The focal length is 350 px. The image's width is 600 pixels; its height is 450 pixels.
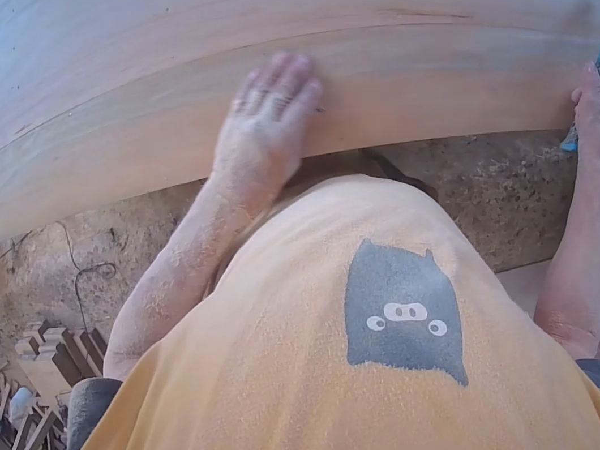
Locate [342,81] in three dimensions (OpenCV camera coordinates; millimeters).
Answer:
(43, -160, 363)

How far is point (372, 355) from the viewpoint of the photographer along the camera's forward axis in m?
0.174

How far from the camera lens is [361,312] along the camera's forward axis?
20.3 centimetres

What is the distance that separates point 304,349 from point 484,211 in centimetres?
141.1

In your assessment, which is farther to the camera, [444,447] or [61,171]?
[61,171]

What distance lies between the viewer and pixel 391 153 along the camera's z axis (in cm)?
128.7

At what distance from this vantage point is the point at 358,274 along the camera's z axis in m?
0.229

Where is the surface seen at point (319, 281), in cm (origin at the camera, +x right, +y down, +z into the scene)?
(1.3, 3.7, 22.5)

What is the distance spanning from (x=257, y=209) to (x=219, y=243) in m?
0.053

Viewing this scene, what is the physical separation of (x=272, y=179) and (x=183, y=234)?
0.113 m

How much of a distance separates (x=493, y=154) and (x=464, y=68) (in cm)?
111.8

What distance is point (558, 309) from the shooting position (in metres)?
0.308

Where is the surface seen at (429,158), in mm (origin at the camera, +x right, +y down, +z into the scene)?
(495, -263, 1269)

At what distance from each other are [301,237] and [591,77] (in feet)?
1.336

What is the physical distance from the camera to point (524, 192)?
1.293m

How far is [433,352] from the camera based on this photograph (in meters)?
0.172

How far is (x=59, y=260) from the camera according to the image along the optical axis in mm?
1413

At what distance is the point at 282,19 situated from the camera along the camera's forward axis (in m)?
0.335

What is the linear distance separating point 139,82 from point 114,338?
0.954ft
